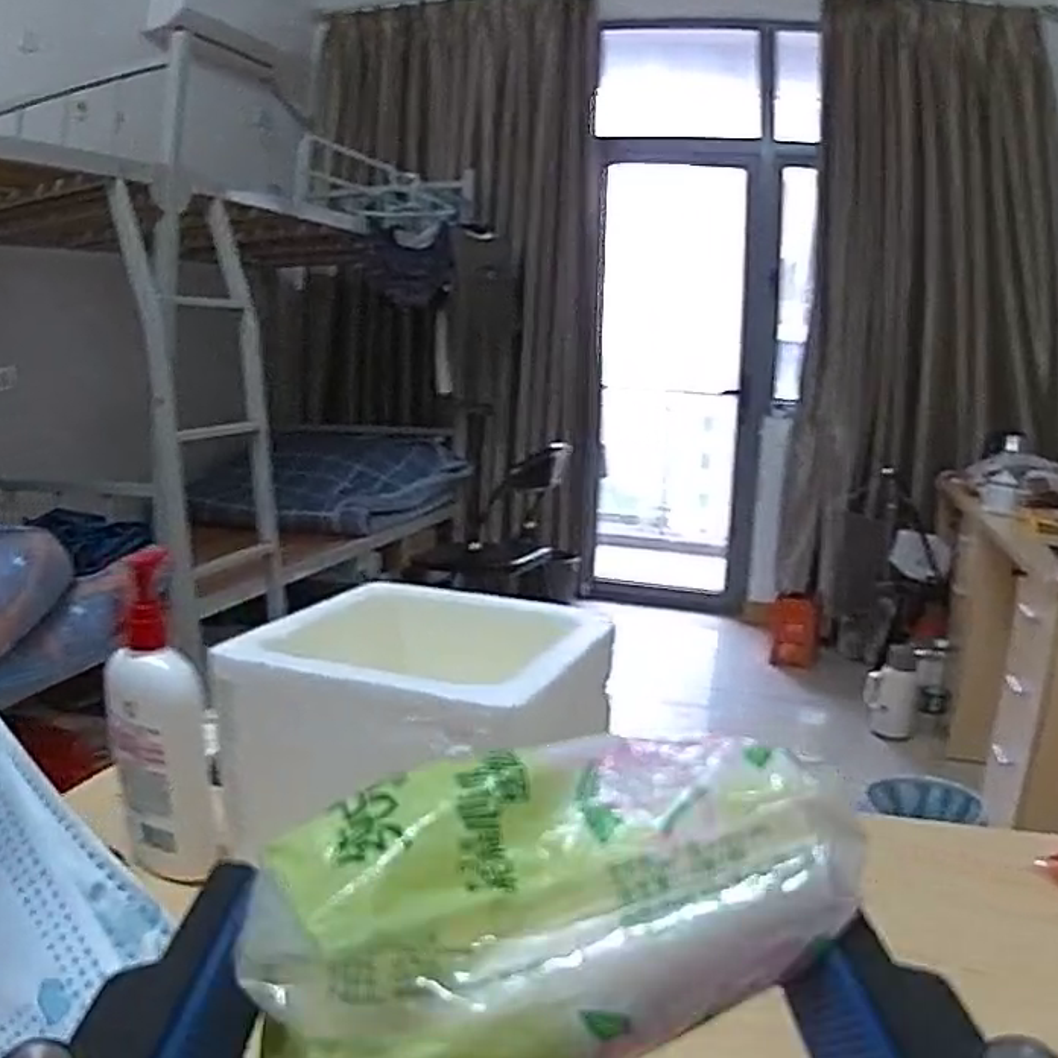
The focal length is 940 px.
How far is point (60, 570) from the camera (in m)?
1.65
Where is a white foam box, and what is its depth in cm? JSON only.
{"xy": [411, 698], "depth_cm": 40.6}
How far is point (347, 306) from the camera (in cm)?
388.6
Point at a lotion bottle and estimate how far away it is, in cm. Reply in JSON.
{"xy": [163, 736], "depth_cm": 49.4}
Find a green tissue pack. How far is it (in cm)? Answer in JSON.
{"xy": [548, 911], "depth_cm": 10.0}
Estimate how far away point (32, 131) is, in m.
2.35
